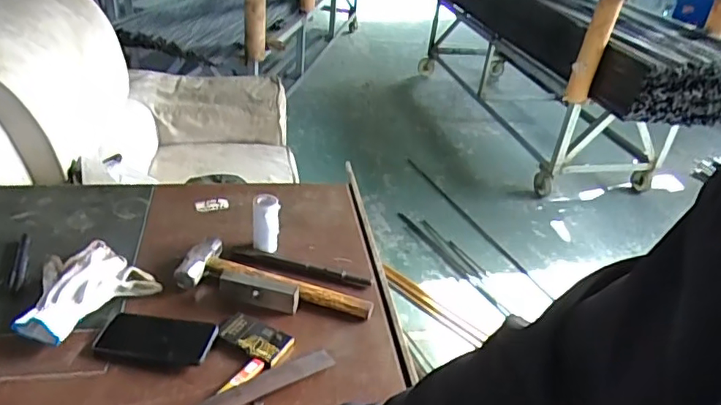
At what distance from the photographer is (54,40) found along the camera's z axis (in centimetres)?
153.7

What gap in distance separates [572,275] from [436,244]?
56.1cm

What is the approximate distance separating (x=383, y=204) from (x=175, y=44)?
110.8 centimetres

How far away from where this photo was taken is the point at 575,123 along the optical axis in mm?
2450

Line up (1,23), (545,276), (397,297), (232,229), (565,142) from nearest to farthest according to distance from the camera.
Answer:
(232,229)
(1,23)
(397,297)
(545,276)
(565,142)

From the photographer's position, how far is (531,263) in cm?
221.9

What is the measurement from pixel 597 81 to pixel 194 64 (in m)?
1.708

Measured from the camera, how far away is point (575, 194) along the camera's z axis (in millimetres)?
2624

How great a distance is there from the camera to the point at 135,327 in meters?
0.787

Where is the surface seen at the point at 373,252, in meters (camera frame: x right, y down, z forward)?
(0.023, 0.089, 0.988)

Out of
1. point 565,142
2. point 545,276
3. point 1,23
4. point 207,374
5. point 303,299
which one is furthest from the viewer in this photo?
point 565,142

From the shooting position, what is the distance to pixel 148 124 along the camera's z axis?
6.439 feet

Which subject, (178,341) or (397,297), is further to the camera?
(397,297)

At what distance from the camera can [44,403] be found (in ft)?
2.278

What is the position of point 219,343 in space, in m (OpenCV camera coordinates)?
(-0.196, 0.196, 0.770)

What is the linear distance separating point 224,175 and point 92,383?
84.7 cm

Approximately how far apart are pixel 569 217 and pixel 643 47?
77.2 cm

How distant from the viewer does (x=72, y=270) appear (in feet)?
2.714

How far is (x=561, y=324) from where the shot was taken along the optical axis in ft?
1.209

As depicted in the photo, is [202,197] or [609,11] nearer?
[202,197]

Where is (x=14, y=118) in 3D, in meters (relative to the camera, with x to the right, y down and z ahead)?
(-0.805, -0.197, 1.290)

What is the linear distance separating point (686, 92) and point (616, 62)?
0.316m

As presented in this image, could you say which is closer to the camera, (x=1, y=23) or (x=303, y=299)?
(x=303, y=299)
